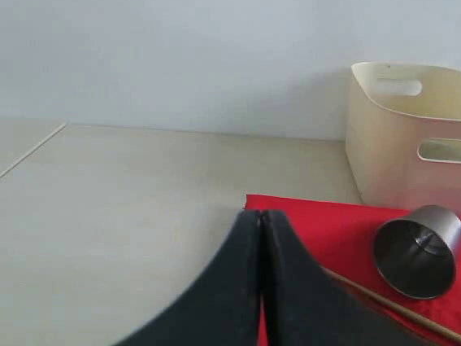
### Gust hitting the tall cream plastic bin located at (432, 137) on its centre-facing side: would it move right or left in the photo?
right

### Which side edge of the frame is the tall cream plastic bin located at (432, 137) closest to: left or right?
right

